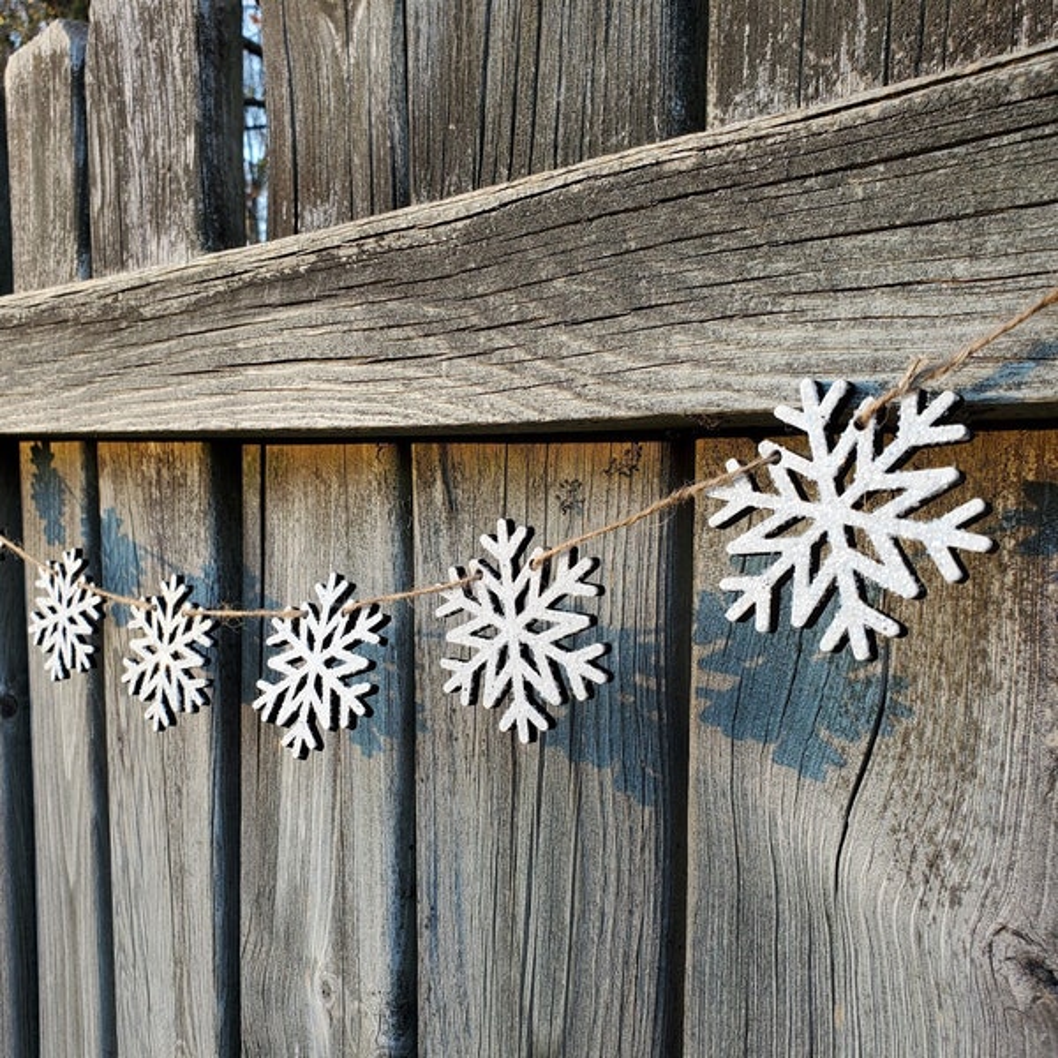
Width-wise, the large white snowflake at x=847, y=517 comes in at 93 mm.
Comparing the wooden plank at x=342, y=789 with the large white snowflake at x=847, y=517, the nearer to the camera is the large white snowflake.
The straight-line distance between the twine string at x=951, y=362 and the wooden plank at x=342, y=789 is 322 mm.
